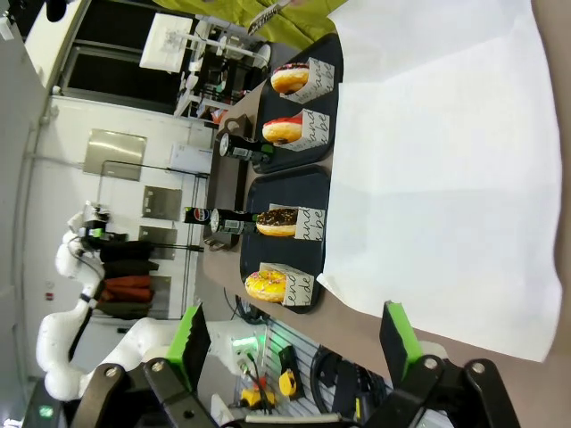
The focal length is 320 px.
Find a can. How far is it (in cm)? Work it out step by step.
Pixel: (235, 146)
Opposite edges: (220, 143), (272, 155)
Apparent size = sqrt((272 - 220)^2 + (155 - 143)^2) = 53 px
Actual size: about 12.1 cm
Depth = focal length * actual size / apparent size = 320 * 12.1 / 53 = 73.1 cm
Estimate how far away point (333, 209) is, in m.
0.441
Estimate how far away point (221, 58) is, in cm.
254.9
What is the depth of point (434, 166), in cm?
34.6
